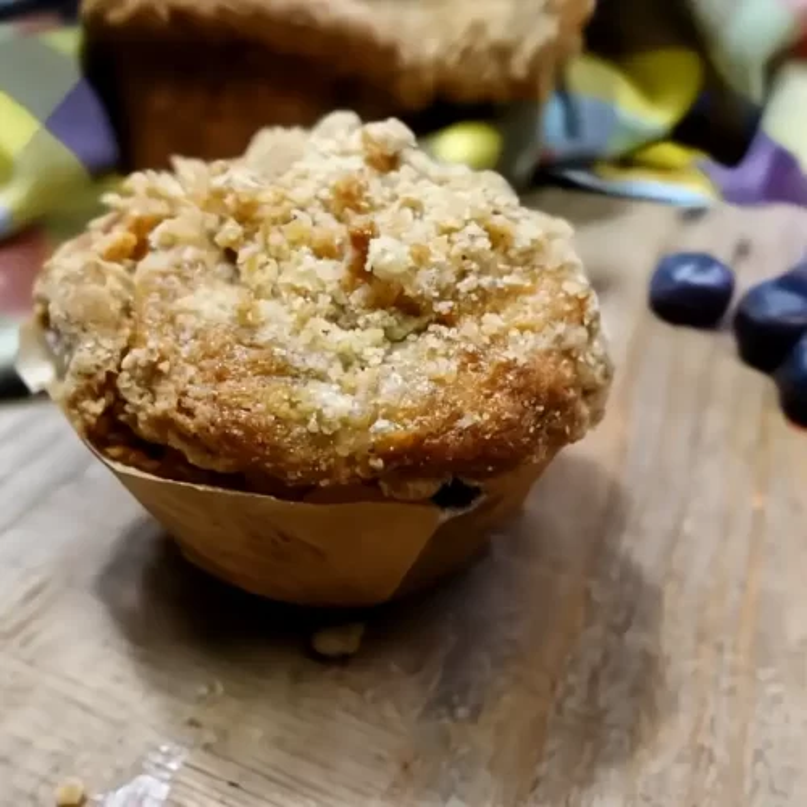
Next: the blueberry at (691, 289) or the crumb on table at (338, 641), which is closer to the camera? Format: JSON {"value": "crumb on table"}
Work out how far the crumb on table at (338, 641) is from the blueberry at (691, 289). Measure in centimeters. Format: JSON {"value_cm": 11.7}
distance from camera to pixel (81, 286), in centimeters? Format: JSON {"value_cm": 21.5}
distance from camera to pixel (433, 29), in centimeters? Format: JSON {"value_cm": 33.4}
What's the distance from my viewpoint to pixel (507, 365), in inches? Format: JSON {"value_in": 8.1}
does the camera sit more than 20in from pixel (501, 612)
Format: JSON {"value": false}
